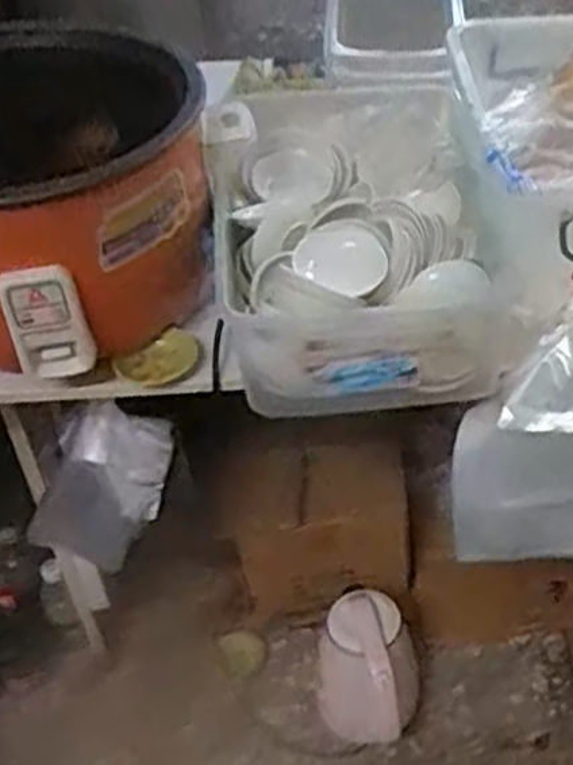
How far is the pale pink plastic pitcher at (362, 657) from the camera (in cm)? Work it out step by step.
Edges: (370, 589), (366, 745)
Real span ~ 23.9 cm
Span in pixels = sqrt((370 - 366)**2 + (745 - 589)**2) = 156 px
Focal length ~ 980 px
Depth = focal length * real span / span in pixels = 980 * 23.9 / 156 = 150.1 cm
